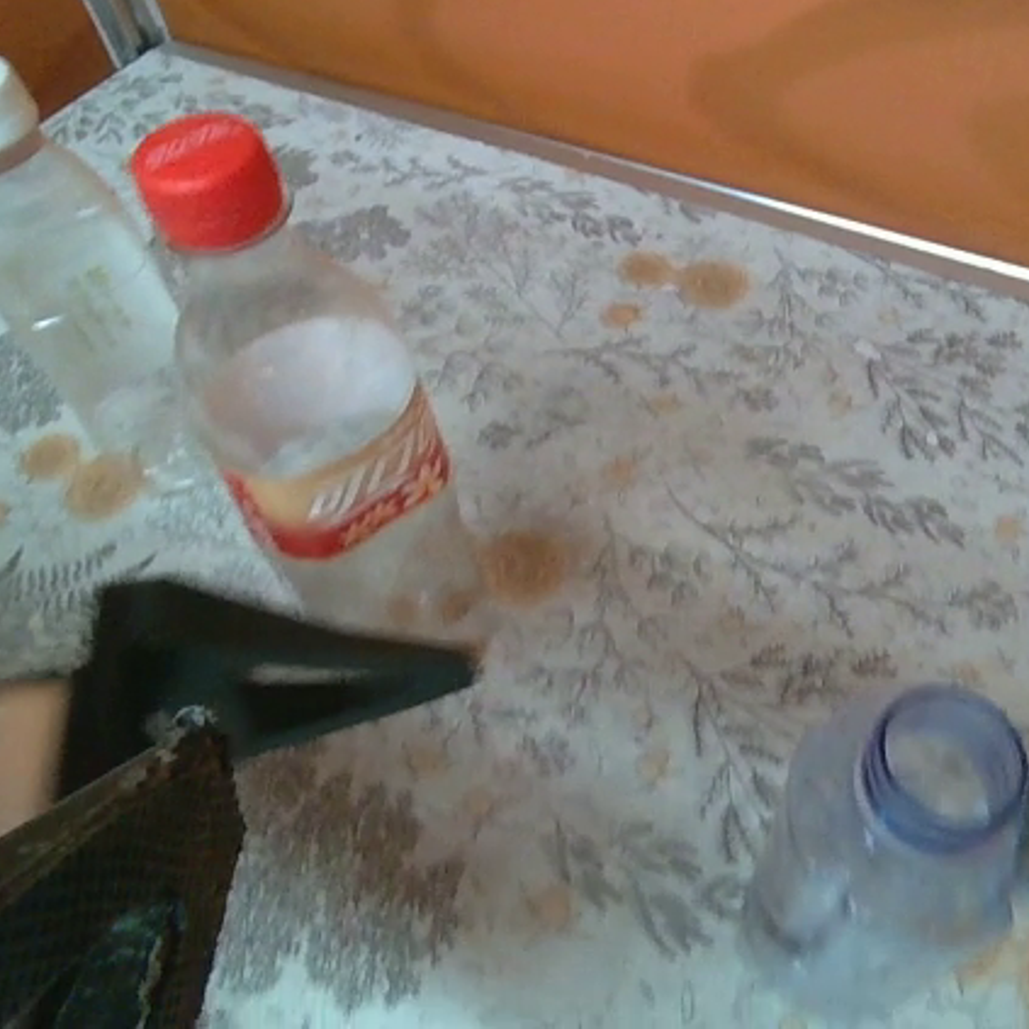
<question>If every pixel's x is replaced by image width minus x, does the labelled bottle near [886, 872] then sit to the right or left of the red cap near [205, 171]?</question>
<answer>left</answer>
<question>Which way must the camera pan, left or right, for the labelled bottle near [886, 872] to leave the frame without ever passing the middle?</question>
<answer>left</answer>
